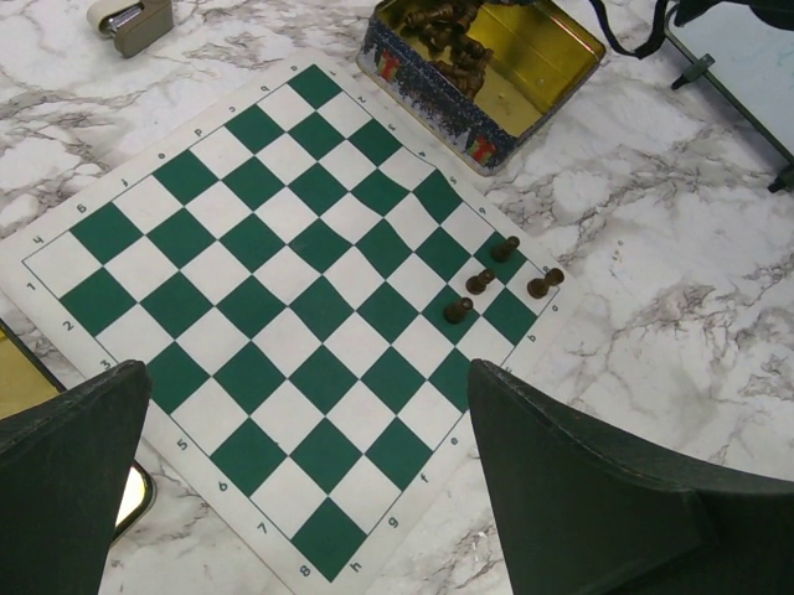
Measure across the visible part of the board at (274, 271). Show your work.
True size ≈ 33.2 cm
Opposite edges: (153, 146), (459, 463)
Size in pixels = √((459 - 153)² + (463 - 146)²) = 441 px
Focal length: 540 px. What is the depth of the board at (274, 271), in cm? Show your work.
Depth = focal length · true size / size in pixels = 540 · 33.2 / 441 = 40.7 cm
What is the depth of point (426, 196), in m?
0.454
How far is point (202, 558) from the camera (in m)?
0.328
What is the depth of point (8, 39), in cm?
42.5
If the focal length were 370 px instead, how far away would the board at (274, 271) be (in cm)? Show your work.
Depth = focal length · true size / size in pixels = 370 · 33.2 / 441 = 27.9 cm
